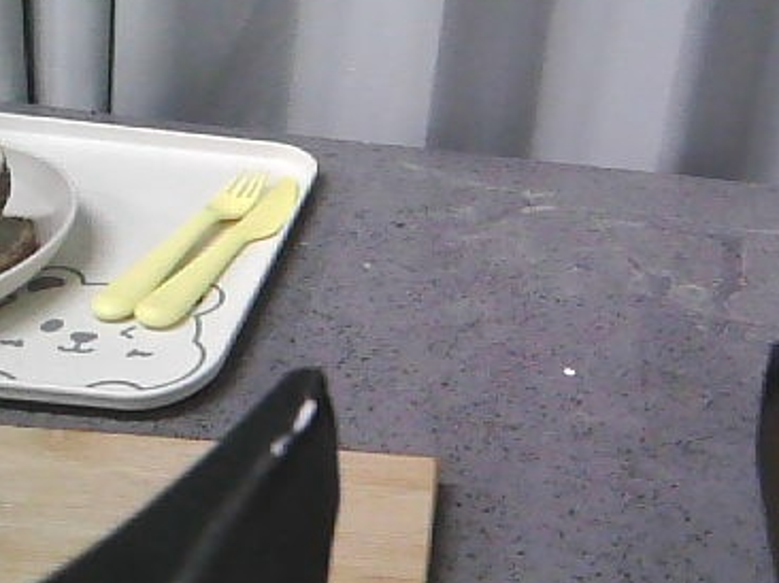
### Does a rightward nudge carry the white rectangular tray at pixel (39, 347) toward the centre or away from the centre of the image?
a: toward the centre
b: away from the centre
a

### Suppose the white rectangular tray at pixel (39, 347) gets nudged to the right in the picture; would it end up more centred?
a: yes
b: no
a

